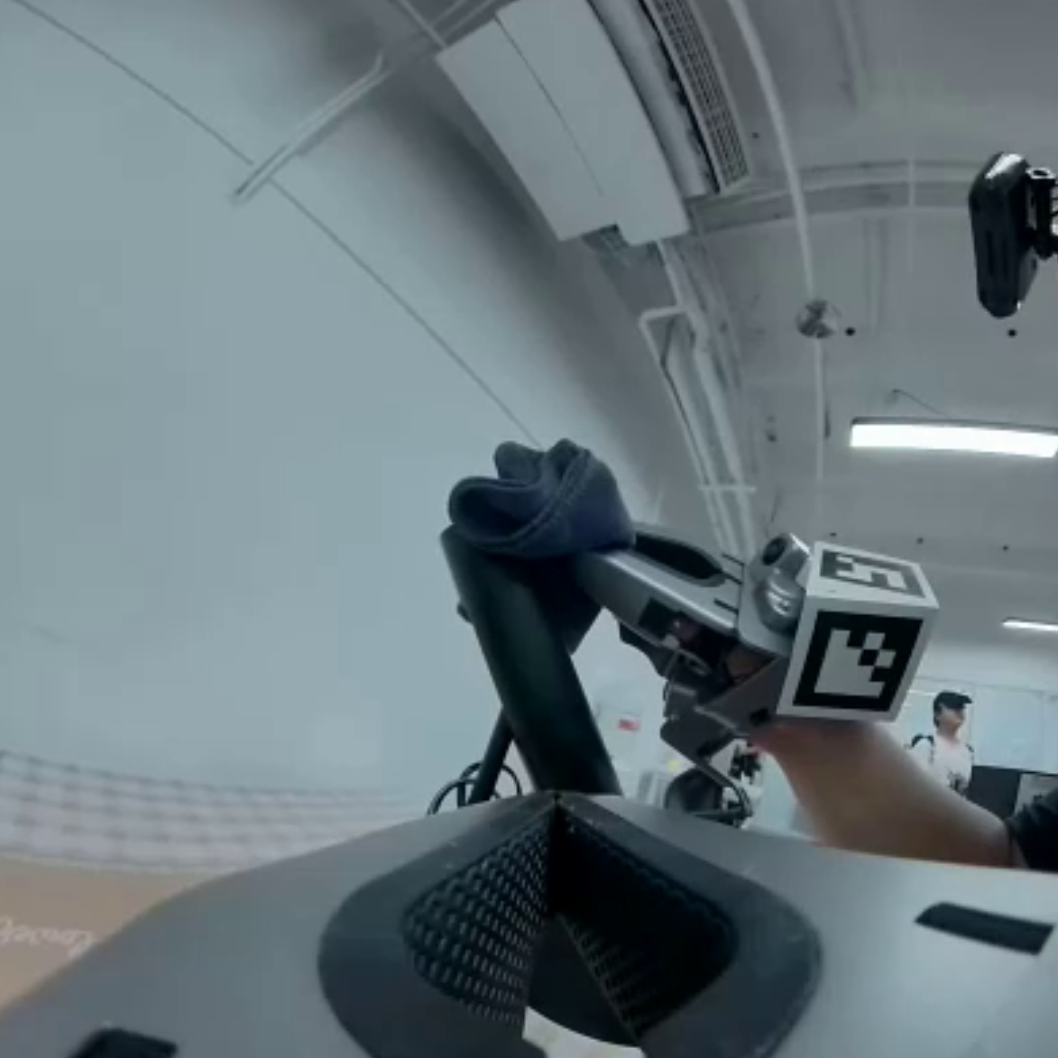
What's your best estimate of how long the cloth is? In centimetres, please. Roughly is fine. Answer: roughly 9 cm
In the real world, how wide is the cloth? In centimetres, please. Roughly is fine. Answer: roughly 6 cm
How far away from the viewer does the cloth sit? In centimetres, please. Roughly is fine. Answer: roughly 20 cm
